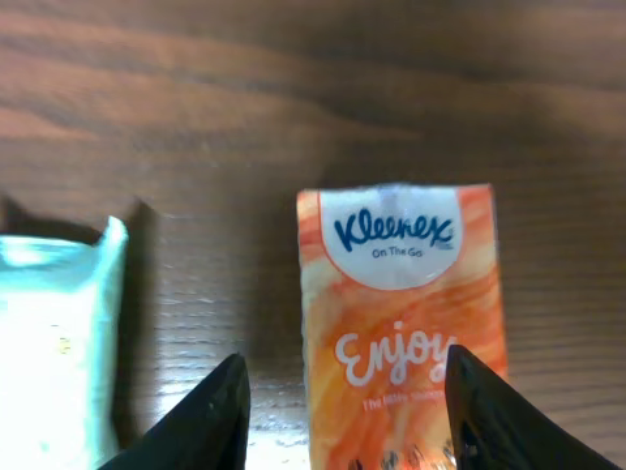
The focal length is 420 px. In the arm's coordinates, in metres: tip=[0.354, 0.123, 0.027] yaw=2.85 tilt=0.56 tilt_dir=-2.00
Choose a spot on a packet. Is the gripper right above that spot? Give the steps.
Packet: at (21, 291)
Going straight down, the gripper lands at: (327, 361)
Offset right in the image ≈ -0.074 m
Offset up in the image ≈ 0.021 m
Image right, in the arm's axes = (cos(yaw), sin(yaw)) = (cos(2.85), sin(2.85)) = (-0.958, 0.287)
Image up, in the arm's axes = (-sin(yaw), cos(yaw)) = (-0.287, -0.958)
Move = offset right · image right + offset up · image up = -0.074 · (-0.958, 0.287) + 0.021 · (-0.287, -0.958) = (0.065, -0.041) m
New position = tip + move = (0.354, 0.123) + (0.065, -0.041) = (0.419, 0.082) m
Distance to move = √(0.065² + (-0.041)²) = 0.077 m
Lined up (within 0.02 m)? 0.077 ≥ 0.02, so no
